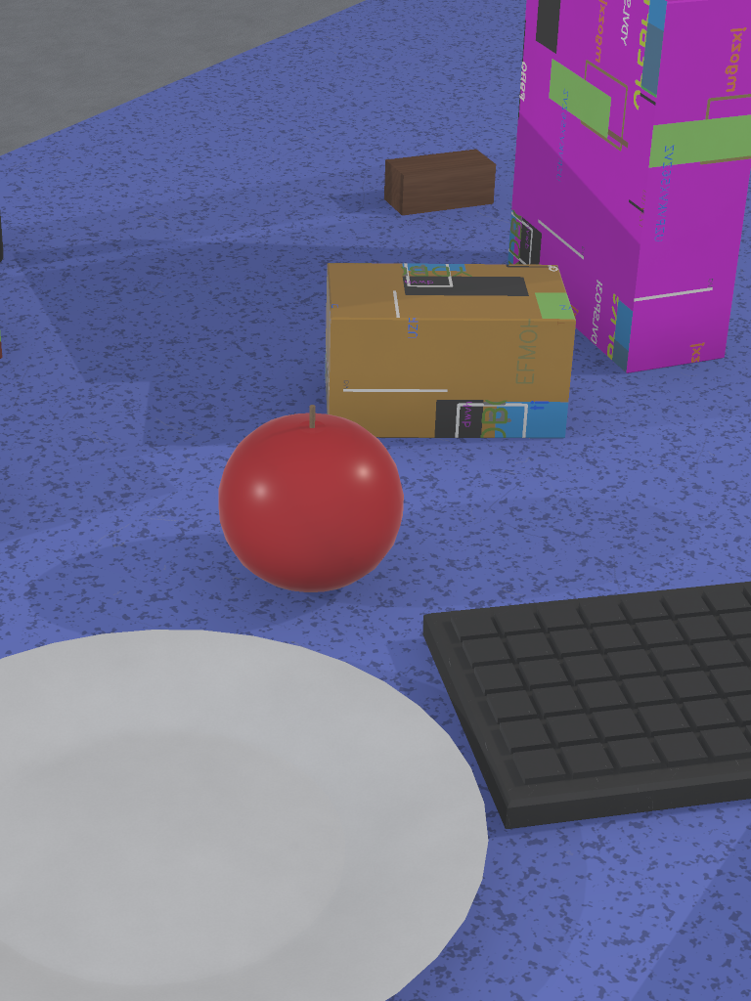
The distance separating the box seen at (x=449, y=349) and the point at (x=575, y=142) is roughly 18.1 centimetres.
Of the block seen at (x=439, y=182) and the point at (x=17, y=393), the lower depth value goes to the point at (x=17, y=393).
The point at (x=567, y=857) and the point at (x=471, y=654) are 11.0 centimetres apart.
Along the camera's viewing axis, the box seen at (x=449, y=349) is 94.2 centimetres out.
